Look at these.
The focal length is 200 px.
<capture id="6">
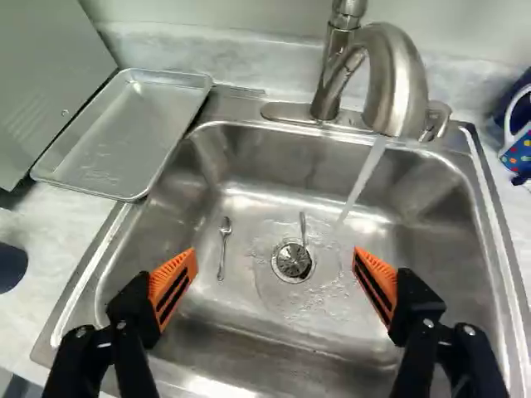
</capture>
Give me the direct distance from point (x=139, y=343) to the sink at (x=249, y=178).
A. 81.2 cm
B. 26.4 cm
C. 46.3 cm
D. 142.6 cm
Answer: C
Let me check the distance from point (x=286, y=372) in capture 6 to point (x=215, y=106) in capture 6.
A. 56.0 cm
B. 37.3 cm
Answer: A
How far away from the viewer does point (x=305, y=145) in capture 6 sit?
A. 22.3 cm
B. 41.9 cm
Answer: B
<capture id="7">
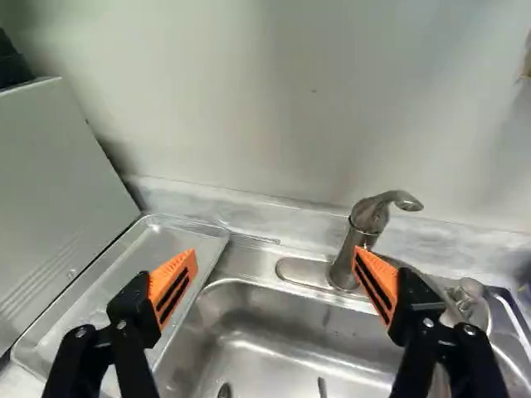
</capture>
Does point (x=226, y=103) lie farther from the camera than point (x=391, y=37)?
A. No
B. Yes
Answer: B
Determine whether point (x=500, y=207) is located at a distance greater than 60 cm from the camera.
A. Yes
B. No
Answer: B
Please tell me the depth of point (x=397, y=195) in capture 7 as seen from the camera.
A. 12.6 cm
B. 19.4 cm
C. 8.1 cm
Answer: B
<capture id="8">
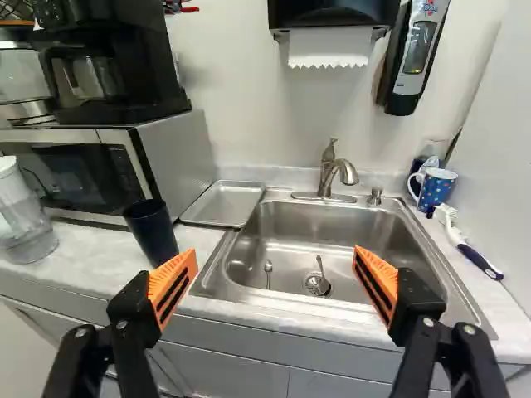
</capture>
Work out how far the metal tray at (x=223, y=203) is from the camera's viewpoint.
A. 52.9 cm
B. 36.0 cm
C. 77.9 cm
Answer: C
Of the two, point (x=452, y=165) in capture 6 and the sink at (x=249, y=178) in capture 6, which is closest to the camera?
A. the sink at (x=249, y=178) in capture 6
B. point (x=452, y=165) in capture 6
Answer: B
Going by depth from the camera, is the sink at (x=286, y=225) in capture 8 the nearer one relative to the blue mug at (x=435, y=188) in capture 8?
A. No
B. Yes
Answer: A
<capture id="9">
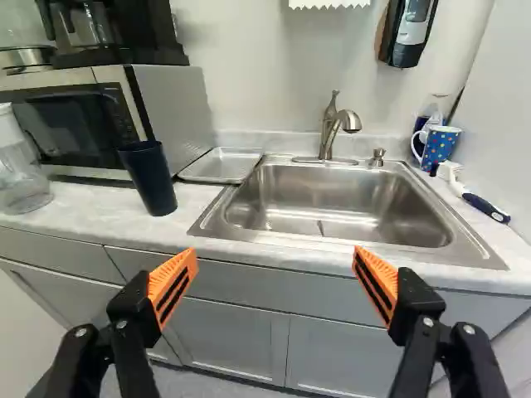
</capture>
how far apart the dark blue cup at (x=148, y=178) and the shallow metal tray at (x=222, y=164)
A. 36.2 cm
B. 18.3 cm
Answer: A
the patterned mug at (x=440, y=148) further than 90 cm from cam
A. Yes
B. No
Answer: B
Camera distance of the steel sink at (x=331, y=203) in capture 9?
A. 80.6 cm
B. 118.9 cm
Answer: A
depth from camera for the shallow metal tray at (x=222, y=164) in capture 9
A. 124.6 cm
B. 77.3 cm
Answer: B
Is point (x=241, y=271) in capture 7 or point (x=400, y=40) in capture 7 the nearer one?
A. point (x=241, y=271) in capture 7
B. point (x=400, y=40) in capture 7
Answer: B
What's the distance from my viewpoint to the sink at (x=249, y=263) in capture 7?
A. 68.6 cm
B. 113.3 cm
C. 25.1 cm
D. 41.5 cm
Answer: D
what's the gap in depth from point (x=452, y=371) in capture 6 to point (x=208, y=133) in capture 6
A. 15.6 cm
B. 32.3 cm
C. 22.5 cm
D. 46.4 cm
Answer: B
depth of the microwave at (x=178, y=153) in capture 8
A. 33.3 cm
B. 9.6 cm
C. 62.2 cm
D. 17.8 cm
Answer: C
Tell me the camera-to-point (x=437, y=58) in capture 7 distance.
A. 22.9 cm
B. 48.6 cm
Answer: A
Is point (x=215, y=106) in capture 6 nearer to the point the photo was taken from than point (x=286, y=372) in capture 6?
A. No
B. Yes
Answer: A
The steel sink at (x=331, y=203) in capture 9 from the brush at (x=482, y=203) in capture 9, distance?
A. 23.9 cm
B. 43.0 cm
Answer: B
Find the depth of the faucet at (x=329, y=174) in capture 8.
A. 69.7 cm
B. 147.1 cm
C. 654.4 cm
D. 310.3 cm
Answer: A
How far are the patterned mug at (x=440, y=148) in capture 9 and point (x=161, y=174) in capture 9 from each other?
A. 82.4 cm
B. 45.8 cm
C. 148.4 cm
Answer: A
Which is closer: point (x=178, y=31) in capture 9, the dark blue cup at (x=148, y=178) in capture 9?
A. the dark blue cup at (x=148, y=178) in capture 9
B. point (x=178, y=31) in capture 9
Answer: A
